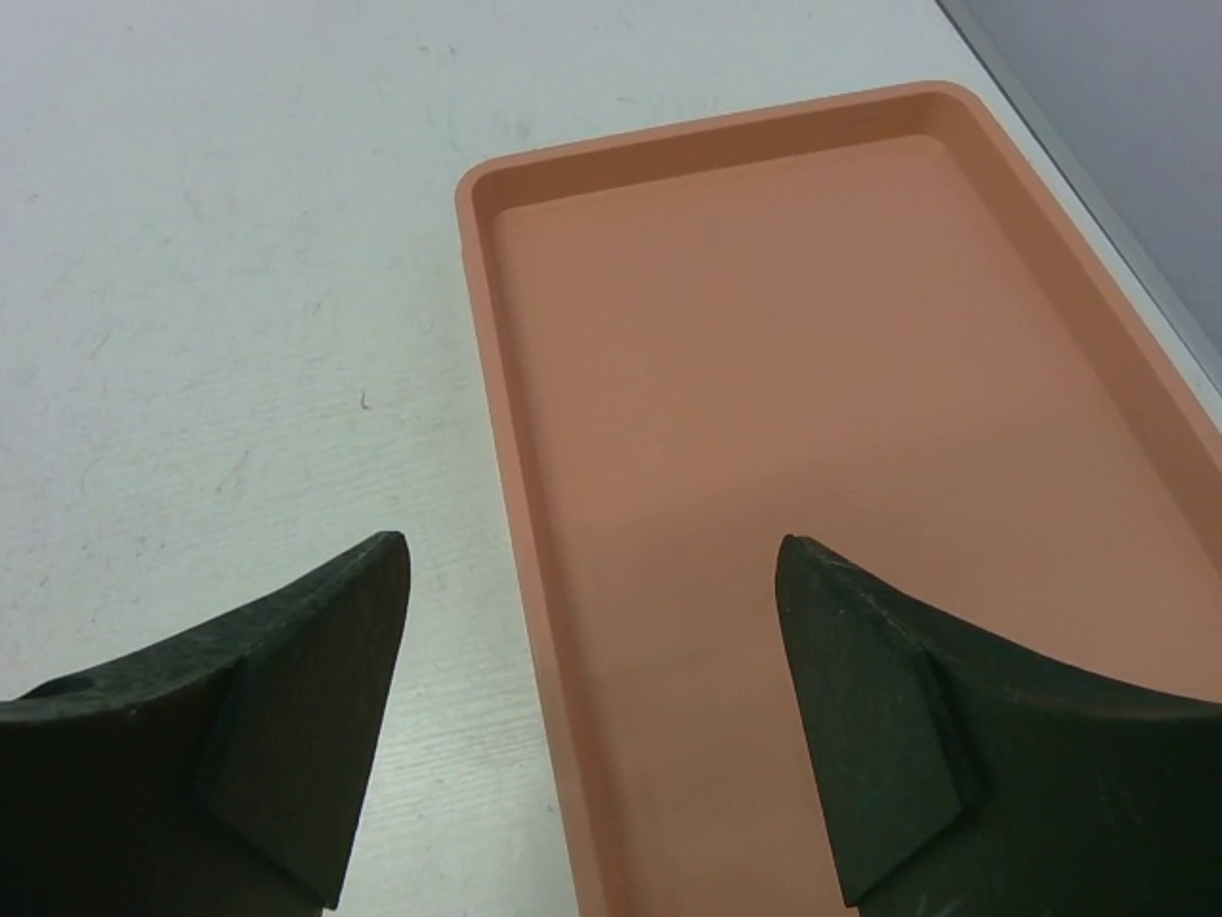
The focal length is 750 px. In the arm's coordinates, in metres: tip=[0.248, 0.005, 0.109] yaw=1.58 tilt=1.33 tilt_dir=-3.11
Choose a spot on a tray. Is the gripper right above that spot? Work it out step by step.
Tray: at (802, 421)
Going straight down, the gripper lands at: (620, 655)
Error right in the picture ~ 0.067 m
Error up in the picture ~ 0.082 m
Picture right, in the arm's axes = (cos(yaw), sin(yaw)) = (cos(1.58), sin(1.58)) = (-0.009, 1.000)
Picture up, in the arm's axes = (-sin(yaw), cos(yaw)) = (-1.000, -0.009)
Move = error right * picture right + error up * picture up = 0.067 * (-0.009, 1.000) + 0.082 * (-1.000, -0.009) = (-0.083, 0.066) m
Target = tip + move = (0.248, 0.005) + (-0.083, 0.066) = (0.165, 0.071) m
Distance to move = sqrt((-0.083)**2 + 0.066**2) = 0.106 m
Lined up (within 0.02 m)? 0.106 >= 0.02, so no
